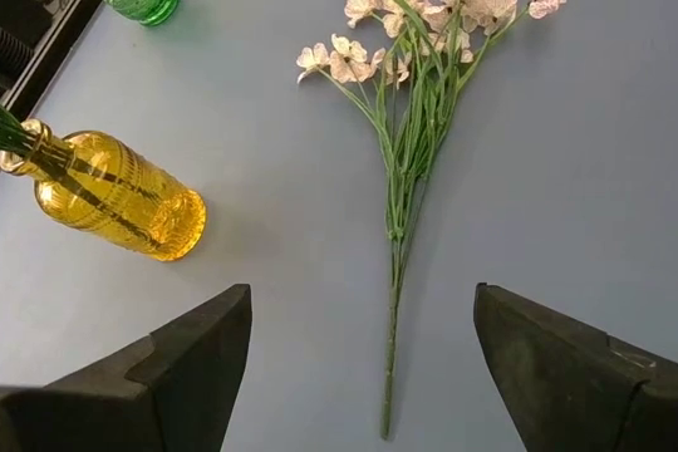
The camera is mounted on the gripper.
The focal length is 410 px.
<question>To get to the pale blossom at x=314, y=58 in this view, which way must the white flower sprig at x=431, y=58 slide, left or right?</question>
<answer>Left</answer>
<question>If the gripper has to get closer to the pale blossom at x=314, y=58, which way should it move vertically in the image, down or up?</question>
<answer>Up</answer>
<question>Considering only vertical motion in the image, which direction moves the gripper away from the white flower sprig at x=431, y=58?</question>
<answer>Down</answer>
